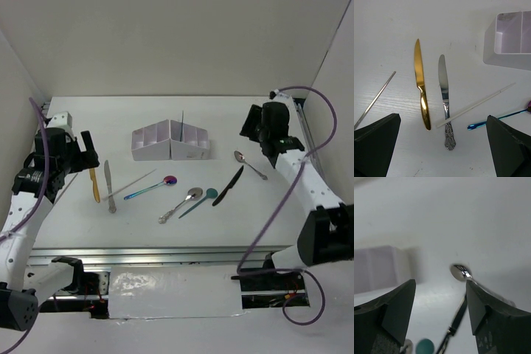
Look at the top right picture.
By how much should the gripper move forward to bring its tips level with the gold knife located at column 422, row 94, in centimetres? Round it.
Approximately 17 centimetres.
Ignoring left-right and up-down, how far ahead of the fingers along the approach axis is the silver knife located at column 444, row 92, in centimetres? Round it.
Approx. 18 centimetres.
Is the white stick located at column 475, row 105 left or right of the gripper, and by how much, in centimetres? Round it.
Roughly 7 centimetres to the right for the white stick located at column 475, row 105.
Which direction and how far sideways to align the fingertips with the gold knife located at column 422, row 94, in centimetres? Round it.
It comes to 6 centimetres to the left.
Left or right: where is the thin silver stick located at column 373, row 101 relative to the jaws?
From what I can see, left.
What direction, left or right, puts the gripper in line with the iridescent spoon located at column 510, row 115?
Pretty sure it's right.
